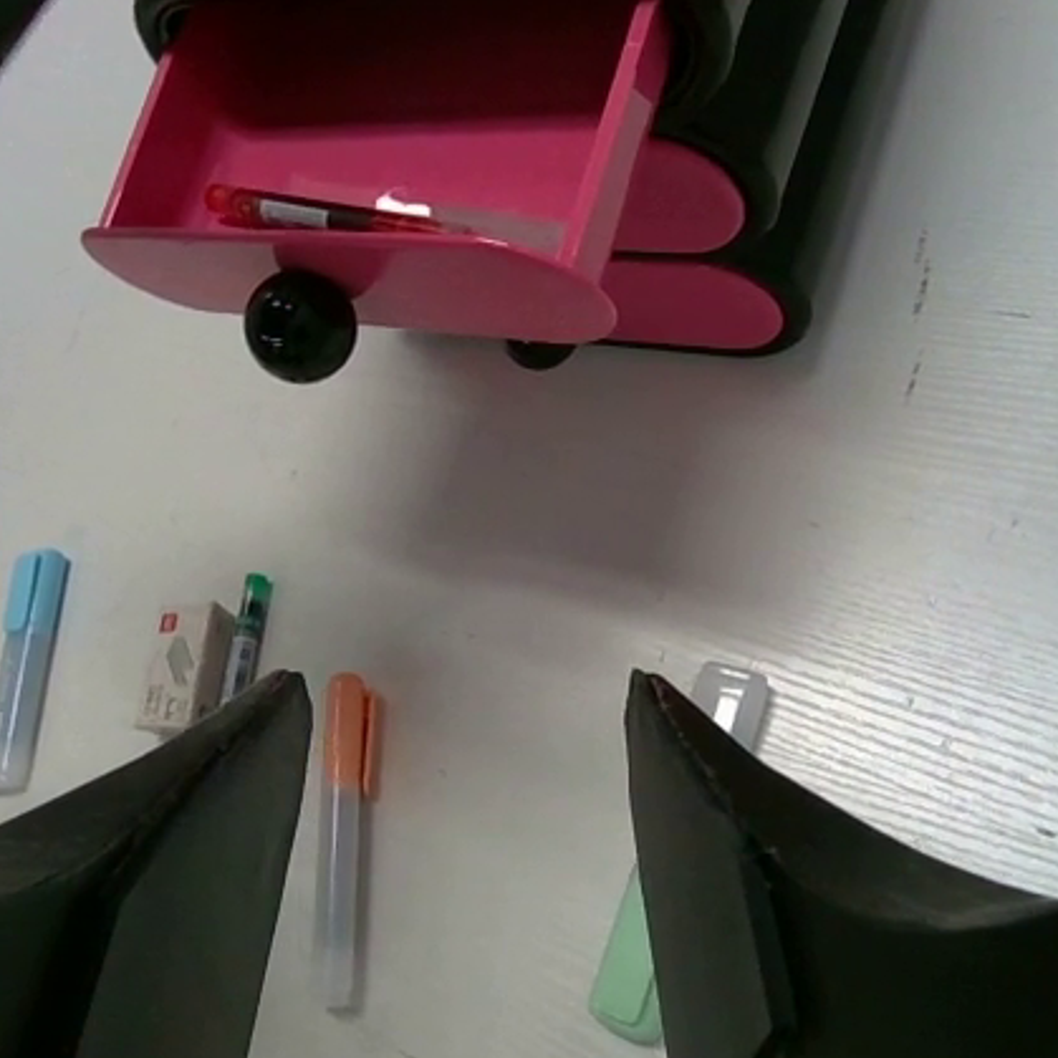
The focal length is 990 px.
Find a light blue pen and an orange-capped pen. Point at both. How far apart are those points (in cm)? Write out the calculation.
Light blue pen: at (21, 667), depth ≈ 46.5 cm
Orange-capped pen: at (344, 837), depth ≈ 35.7 cm
Offset across the image ≈ 17.9 cm
Depth offset = 46.5 - 35.7 = 10.8 cm
Distance = sqrt(offset across the image^2 + depth offset^2) = sqrt(17.9^2 + 10.8^2) = 20.9 cm
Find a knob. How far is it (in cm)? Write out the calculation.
Location: (299, 326)
Edges: (248, 301), (352, 353)
Span in the image = sqrt((352 - 248)^2 + (353 - 301)^2) = 116 px
Actual span ≈ 3.2 cm
Depth = focal length * actual span / span in the image = 990 * 3.2 / 116 = 27.3 cm
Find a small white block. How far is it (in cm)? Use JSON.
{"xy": [180, 667], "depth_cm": 41.8}
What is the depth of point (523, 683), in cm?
36.3
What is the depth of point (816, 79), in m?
0.302
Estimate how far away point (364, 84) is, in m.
0.302
